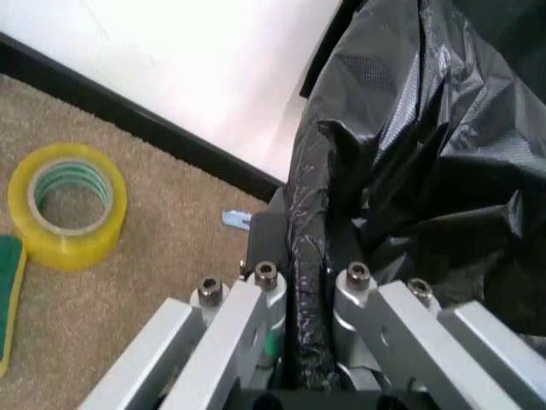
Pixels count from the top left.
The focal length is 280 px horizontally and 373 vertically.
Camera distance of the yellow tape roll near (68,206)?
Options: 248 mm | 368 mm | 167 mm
368 mm

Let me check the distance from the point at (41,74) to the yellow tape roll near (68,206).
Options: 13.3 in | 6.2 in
6.2 in

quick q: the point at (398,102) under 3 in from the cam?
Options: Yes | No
No

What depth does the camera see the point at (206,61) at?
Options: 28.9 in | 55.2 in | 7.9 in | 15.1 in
15.1 in

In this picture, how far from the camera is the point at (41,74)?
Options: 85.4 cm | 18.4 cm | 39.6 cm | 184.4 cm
39.6 cm

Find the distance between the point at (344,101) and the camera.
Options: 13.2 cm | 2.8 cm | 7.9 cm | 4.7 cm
13.2 cm

